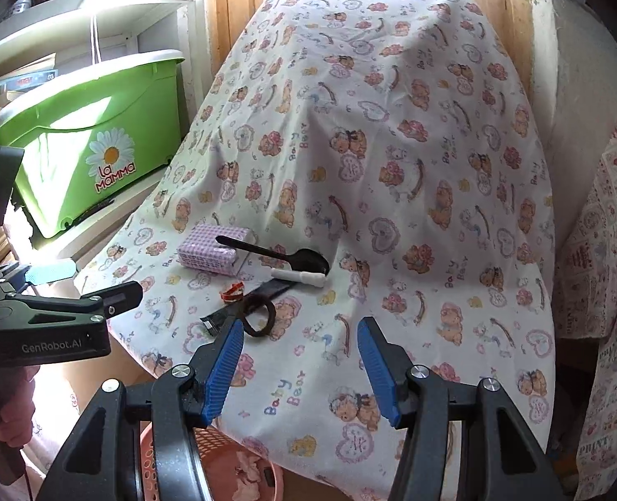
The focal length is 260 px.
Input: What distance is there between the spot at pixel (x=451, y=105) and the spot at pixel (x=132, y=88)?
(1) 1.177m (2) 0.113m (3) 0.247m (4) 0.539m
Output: (4) 0.539m
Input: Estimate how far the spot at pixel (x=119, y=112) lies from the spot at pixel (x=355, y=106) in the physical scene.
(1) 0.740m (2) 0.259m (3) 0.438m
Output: (3) 0.438m
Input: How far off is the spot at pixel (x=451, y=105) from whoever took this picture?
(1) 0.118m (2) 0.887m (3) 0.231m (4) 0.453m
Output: (3) 0.231m
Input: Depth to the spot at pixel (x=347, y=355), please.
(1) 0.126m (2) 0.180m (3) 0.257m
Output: (2) 0.180m
